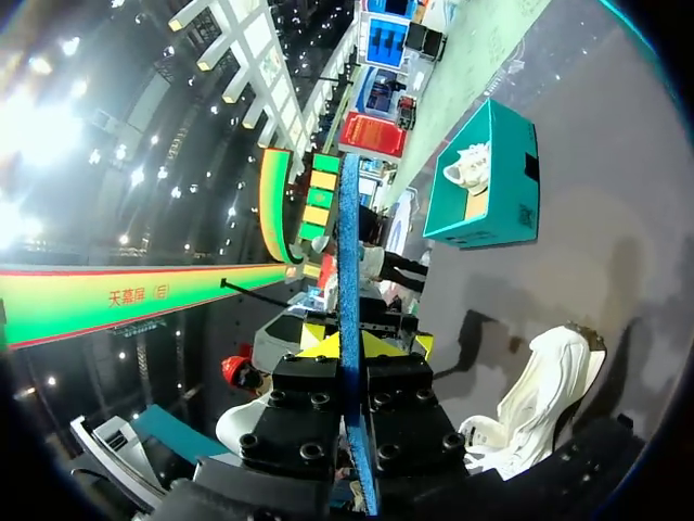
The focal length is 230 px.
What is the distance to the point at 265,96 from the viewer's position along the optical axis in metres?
5.566

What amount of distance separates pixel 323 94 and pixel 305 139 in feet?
6.807

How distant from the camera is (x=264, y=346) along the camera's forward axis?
16.257ft

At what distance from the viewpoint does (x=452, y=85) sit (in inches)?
126.30

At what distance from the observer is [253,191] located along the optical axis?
724.8cm

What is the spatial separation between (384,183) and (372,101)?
3.071 meters

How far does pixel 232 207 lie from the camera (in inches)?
258.93

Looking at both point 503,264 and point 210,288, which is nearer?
point 503,264

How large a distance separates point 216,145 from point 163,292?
4.233 metres

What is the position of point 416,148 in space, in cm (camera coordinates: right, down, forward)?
(171.0, -267.2, 545.6)

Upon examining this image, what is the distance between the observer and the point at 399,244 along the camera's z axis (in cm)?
510.0

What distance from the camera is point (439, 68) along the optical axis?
4.199m

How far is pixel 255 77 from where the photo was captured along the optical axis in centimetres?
490.0

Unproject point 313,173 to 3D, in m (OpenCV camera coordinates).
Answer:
(-1.364, -2.764, 7.884)

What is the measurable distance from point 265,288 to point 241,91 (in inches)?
266.77

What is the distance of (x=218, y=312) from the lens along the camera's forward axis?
6.836 metres

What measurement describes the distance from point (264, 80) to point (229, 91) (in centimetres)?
127.6

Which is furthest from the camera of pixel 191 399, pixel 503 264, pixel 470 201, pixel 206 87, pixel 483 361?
pixel 191 399

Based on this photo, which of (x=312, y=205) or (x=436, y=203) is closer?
(x=436, y=203)

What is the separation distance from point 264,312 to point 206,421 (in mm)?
5529

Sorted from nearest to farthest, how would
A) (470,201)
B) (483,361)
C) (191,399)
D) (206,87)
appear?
1. (483,361)
2. (470,201)
3. (206,87)
4. (191,399)

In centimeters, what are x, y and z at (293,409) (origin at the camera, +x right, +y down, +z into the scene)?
(-2.1, 5.7, 6.5)

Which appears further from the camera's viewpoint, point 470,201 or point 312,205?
point 312,205
